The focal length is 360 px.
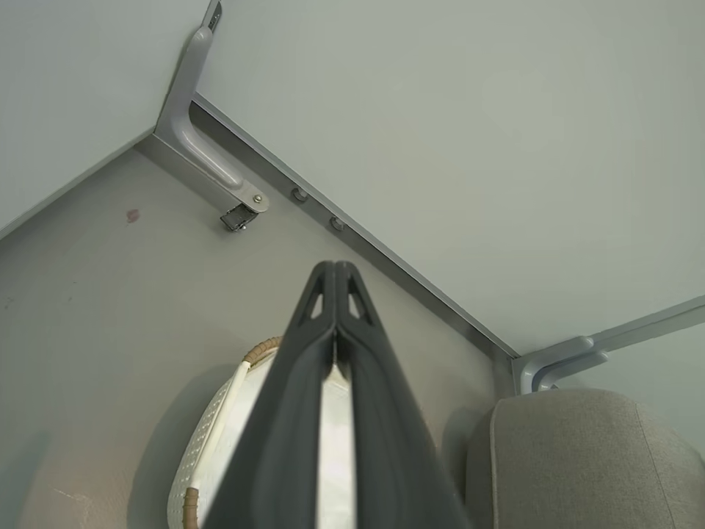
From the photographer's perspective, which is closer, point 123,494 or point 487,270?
point 123,494

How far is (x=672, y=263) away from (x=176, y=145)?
854 mm

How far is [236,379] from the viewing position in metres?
0.333

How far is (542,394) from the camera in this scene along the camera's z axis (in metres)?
0.630

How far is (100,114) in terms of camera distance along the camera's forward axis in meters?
0.349

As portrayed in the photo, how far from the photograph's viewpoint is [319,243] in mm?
741

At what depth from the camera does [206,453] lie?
29.1 cm

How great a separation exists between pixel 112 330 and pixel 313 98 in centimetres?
44.6

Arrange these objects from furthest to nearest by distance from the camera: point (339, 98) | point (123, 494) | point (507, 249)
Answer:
point (507, 249) → point (339, 98) → point (123, 494)

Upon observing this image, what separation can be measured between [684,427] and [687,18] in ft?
3.312

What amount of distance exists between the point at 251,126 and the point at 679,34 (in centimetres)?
60.4

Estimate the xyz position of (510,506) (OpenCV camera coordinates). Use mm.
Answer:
(226, 347, 529)

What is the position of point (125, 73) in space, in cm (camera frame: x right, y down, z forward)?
(-23.3, -19.8, 34.0)

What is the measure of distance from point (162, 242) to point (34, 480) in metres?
0.316

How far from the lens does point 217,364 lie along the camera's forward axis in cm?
48.8

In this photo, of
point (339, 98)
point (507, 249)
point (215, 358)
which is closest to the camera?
point (215, 358)

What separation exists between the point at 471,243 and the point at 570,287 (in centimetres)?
21.9

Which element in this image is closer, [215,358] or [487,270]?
[215,358]

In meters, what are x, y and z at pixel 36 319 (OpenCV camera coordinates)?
(-0.359, 0.063, 0.373)

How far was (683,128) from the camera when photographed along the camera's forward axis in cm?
49.5

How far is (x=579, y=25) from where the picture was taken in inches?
17.23

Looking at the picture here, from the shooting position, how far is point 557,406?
1.906 feet

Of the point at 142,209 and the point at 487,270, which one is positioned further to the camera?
the point at 487,270
